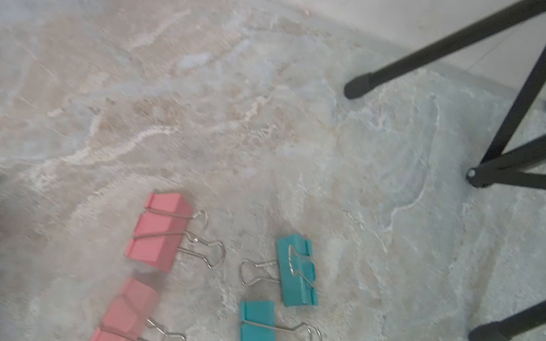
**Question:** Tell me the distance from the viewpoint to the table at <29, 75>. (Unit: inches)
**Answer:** 9.2 in.

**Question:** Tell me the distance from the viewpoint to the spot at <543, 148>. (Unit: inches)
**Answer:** 11.8 in.

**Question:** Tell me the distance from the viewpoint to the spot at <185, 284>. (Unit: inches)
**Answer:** 8.5 in.

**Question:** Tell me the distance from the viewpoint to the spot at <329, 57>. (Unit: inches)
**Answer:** 14.3 in.

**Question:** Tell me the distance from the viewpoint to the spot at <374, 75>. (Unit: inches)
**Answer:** 12.7 in.

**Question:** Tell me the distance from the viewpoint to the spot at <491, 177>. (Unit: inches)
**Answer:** 12.8 in.

